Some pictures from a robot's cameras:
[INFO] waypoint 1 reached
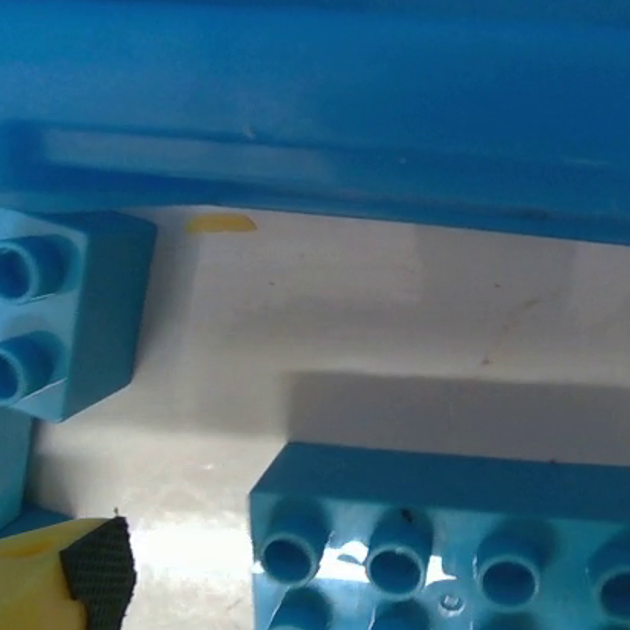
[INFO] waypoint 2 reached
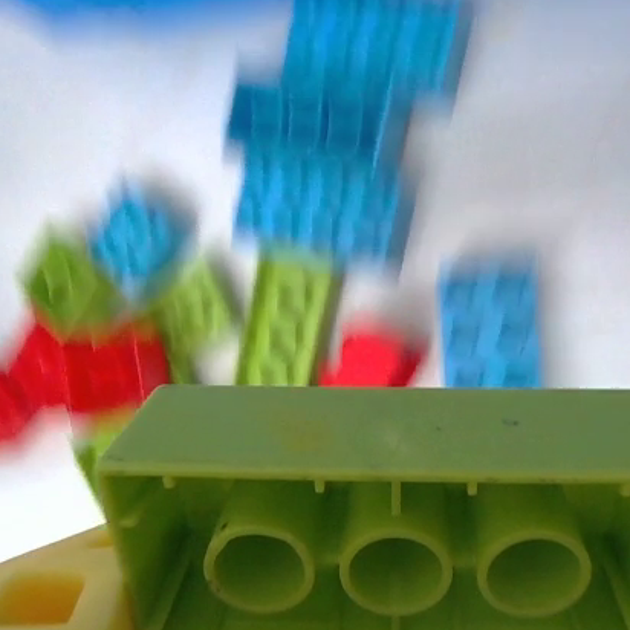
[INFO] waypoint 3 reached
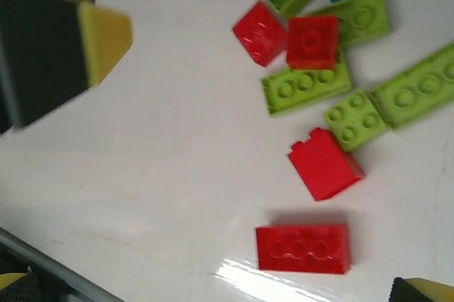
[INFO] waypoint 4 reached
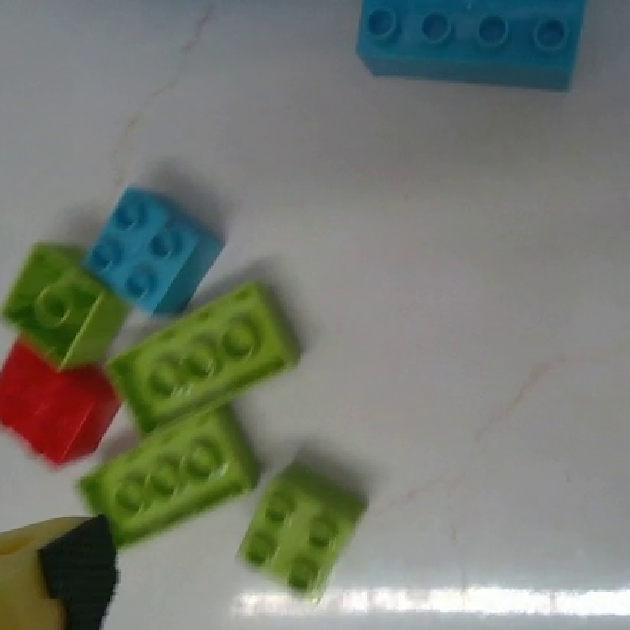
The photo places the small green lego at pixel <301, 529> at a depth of 195 millimetres.
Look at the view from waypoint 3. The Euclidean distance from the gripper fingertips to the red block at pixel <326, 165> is 183 millimetres.
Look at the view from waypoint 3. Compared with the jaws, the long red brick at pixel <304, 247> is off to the right.
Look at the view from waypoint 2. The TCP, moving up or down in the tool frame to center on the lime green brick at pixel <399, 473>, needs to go 33 millimetres up.
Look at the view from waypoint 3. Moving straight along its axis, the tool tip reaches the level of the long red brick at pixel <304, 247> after 148 millimetres.
